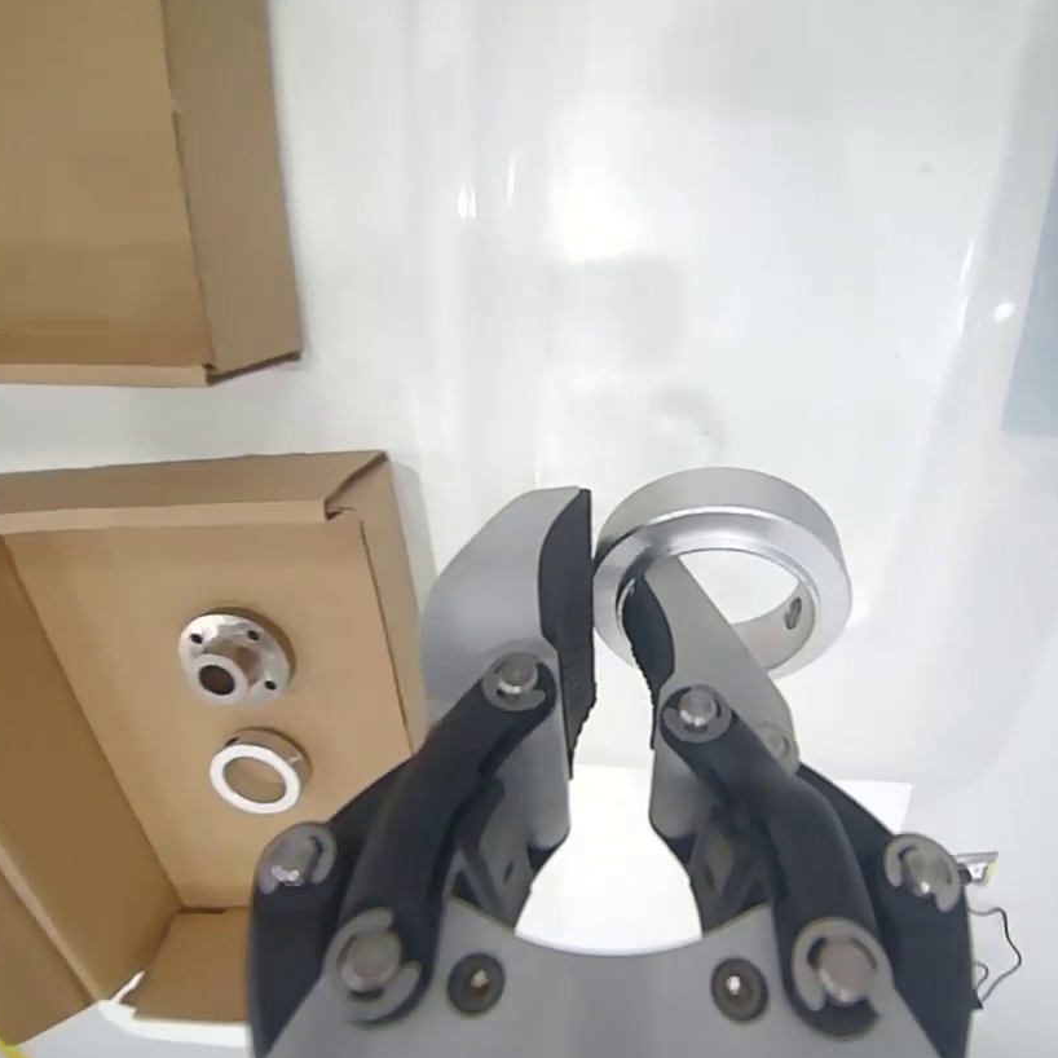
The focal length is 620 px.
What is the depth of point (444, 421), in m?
0.268
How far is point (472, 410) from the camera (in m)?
0.266
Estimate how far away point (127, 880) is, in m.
0.364
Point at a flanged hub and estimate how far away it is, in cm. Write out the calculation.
Pixel: (234, 658)
Edge pixels: (234, 611), (234, 704)
Size in pixels = 704 − 611 = 93 px
Physical size ≈ 4.6 cm
Distance from the camera = focal length × physical size ÷ size in pixels = 620 × 4.6 ÷ 93 = 30.7 cm
